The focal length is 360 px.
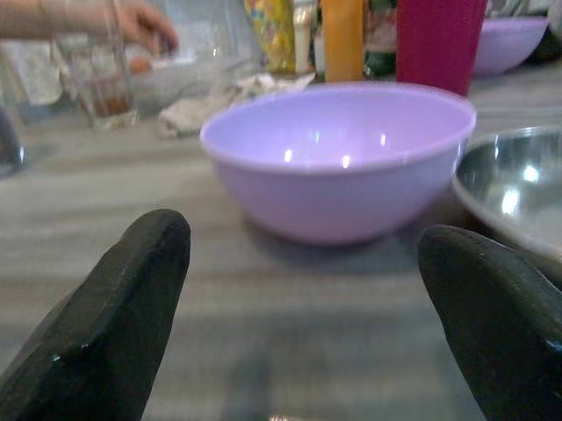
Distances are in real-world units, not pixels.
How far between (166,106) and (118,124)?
6.7cm

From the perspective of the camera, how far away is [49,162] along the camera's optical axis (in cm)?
36.6

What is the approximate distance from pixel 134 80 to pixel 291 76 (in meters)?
0.246

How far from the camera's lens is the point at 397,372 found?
0.415 feet

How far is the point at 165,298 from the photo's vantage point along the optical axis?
3.21 inches

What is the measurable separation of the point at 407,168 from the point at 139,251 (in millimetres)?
102

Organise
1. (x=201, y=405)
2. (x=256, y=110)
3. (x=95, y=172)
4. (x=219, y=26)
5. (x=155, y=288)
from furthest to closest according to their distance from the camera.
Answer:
(x=219, y=26) > (x=95, y=172) > (x=256, y=110) > (x=201, y=405) > (x=155, y=288)

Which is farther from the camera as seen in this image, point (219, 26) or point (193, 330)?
point (219, 26)

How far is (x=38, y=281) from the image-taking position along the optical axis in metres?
0.194

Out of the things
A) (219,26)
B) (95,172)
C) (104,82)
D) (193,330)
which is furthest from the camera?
(219,26)

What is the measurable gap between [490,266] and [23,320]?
198mm

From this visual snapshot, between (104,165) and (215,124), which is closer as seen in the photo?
(215,124)

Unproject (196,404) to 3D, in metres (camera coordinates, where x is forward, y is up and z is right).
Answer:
(0.125, -0.069, -0.030)

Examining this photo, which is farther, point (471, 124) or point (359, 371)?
point (471, 124)

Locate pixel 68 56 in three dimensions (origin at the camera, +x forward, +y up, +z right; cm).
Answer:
(42.3, 18.2, -25.4)

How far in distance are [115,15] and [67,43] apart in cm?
6.7

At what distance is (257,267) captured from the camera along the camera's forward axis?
183 mm

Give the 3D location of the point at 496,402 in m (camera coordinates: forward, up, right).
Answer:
(0.068, -0.037, 0.042)

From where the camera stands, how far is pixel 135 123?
0.465 meters

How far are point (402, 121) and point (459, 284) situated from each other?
154 millimetres

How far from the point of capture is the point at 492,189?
0.644ft

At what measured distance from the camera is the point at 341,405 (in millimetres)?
119

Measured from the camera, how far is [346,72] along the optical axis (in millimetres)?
447
